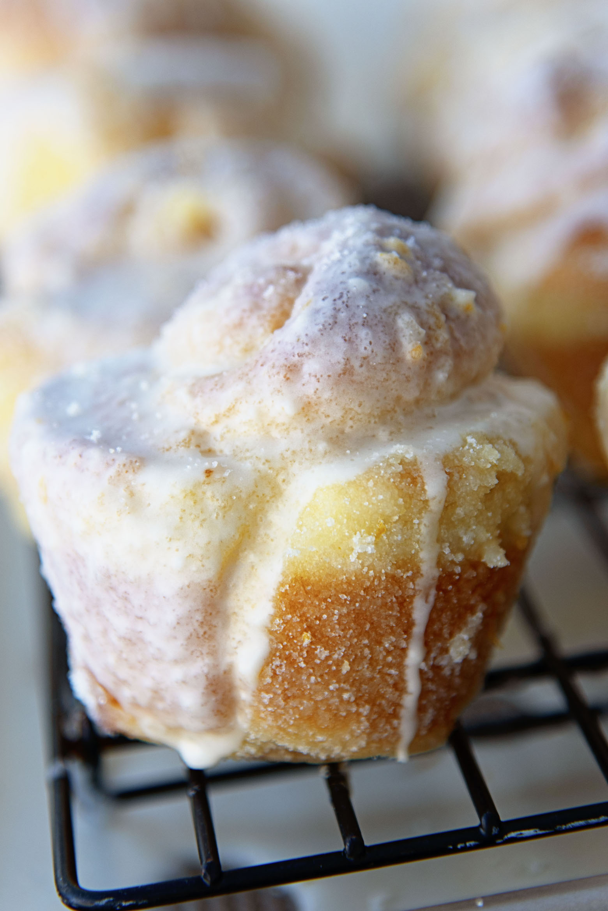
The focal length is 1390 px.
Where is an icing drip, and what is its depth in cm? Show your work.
Location: (421, 595)
Opposite edges: (405, 759), (438, 458)
Size in pixels = √((438 - 405)² + (759 - 458)²) = 303 px
Physical size ≈ 3.8 cm
Distance from the camera = focal length × physical size / size in pixels = 1390 × 3.8 / 303 = 17.4 cm
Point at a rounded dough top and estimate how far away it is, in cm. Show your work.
Location: (330, 329)
Opposite edges: (161, 364), (494, 296)
Size in pixels = √((494 - 161)² + (364 - 296)²) = 340 px
Physical size ≈ 4.3 cm
Distance from the camera = focal length × physical size / size in pixels = 1390 × 4.3 / 340 = 17.6 cm
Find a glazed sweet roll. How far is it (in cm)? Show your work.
Location: (294, 498)
Opposite edges: (126, 731), (467, 261)
Size in pixels = √((467 - 126)² + (731 - 261)²) = 581 px
Physical size ≈ 7.3 cm
Distance from the camera = focal length × physical size / size in pixels = 1390 × 7.3 / 581 = 17.5 cm
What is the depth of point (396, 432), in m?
0.176
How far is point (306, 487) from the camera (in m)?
0.172
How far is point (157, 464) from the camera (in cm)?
17.3
